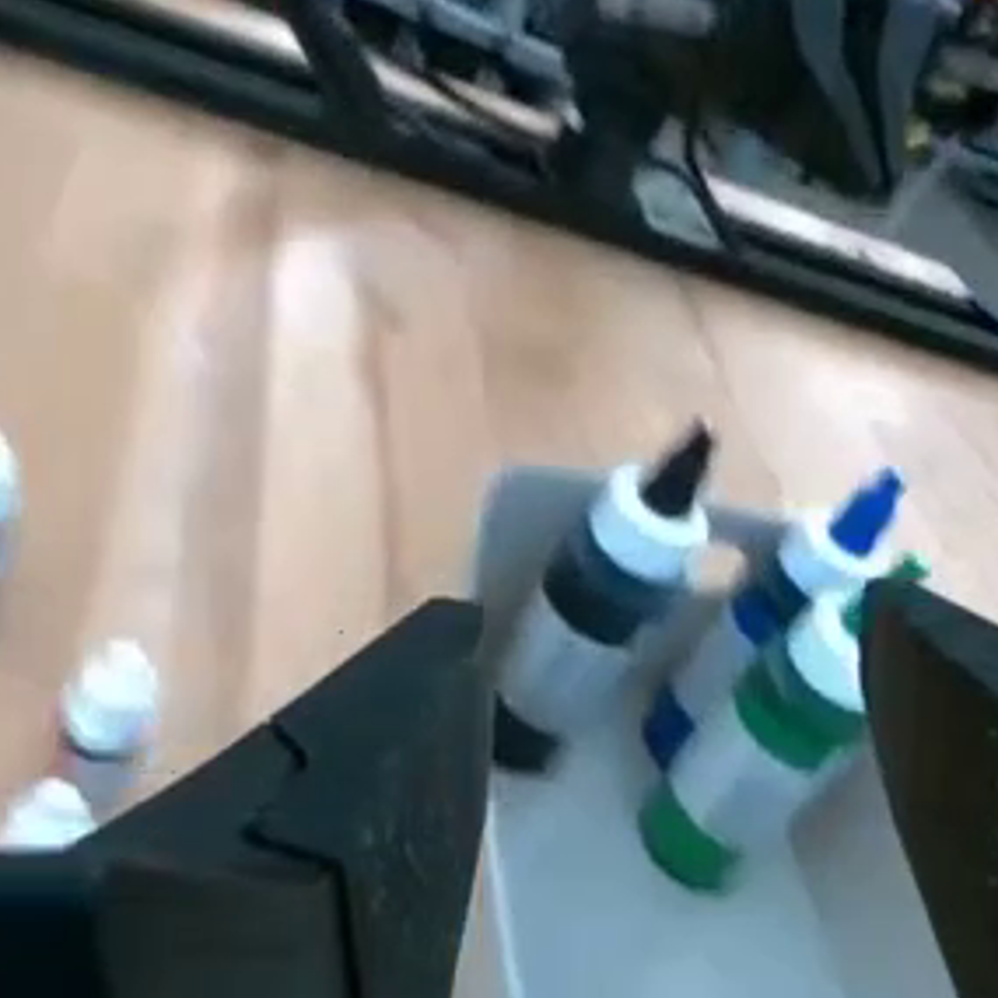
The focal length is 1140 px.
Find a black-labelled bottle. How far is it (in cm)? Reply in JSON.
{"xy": [618, 565], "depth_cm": 28.7}
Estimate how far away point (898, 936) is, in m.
0.30
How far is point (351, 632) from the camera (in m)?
0.35
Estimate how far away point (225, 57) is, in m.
0.59
